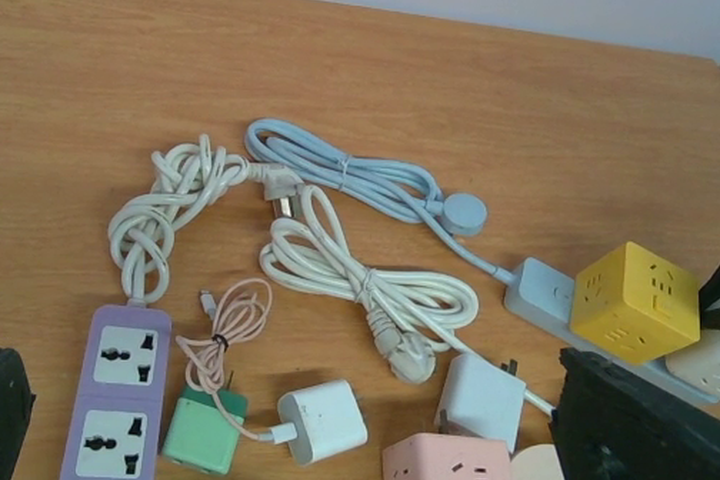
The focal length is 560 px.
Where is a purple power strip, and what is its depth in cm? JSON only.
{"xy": [112, 445], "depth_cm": 30.4}
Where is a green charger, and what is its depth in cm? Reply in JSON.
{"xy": [200, 442], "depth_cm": 32.0}
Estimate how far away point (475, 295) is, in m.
0.44
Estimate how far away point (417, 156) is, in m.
0.53
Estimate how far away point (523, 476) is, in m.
0.35
